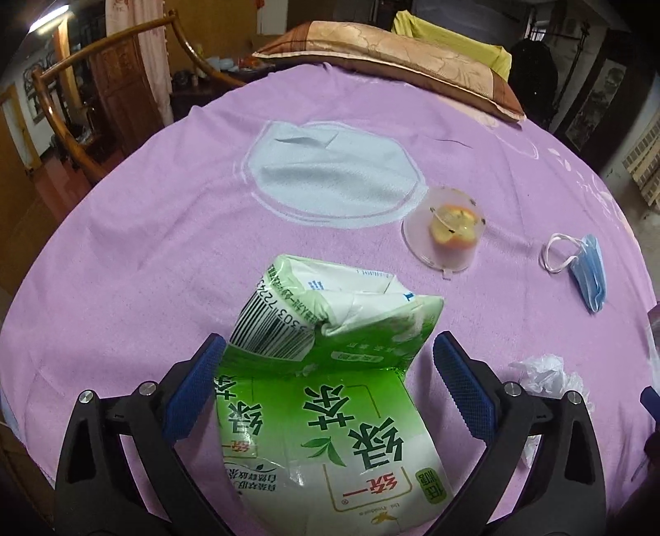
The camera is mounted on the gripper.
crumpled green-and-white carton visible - Yes.
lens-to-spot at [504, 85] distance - 14.2 inches.
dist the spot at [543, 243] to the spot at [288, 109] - 11.8 inches.
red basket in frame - No.
